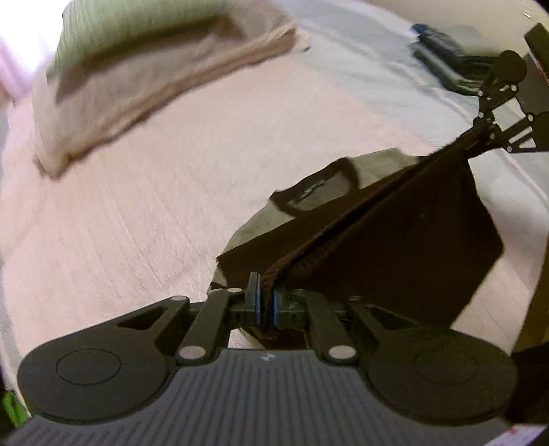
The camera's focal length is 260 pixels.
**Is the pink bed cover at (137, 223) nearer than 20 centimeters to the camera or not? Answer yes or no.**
No

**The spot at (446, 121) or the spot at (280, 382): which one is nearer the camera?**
spot at (280, 382)

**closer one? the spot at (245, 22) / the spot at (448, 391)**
spot at (448, 391)

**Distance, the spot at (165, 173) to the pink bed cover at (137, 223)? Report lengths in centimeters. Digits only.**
10.3

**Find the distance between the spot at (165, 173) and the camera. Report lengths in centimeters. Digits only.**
42.5

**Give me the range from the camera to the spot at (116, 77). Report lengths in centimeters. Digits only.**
37.6

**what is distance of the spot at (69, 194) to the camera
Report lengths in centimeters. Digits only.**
40.9

